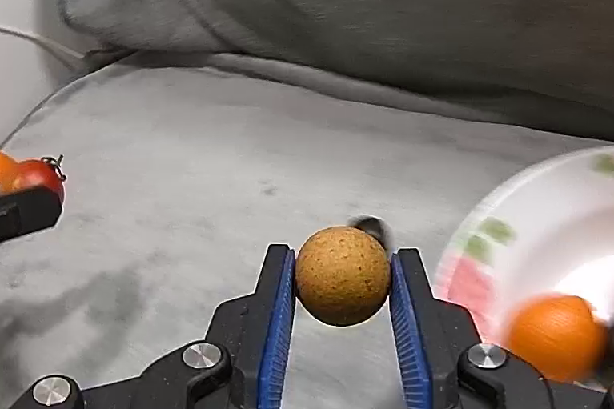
If the red tomato seen at (33, 171) is handed over to where the small matte brown fruit seen at (343, 269) sits, which way does it travel in the image, right or left?
=> Right.
Does reaching the red tomato seen at (33, 171) with the camera take a longer move than reaching the small matte brown fruit seen at (343, 269)?
=> Yes.
To drag the glossy floral plate seen at (562, 226) toward the middle of the image, which side of it do you hold, right or left?
=> Left.
Dragging the mouse pointer from the small matte brown fruit seen at (343, 269) to the red tomato seen at (33, 171) in this image, which way would it move, right or left?
=> Left.
Suppose one were moved onto the camera's line of sight to the other, both keeping their distances. Which of the red tomato seen at (33, 171) or the small matte brown fruit seen at (343, 269) would do the blocking?
=> The small matte brown fruit.
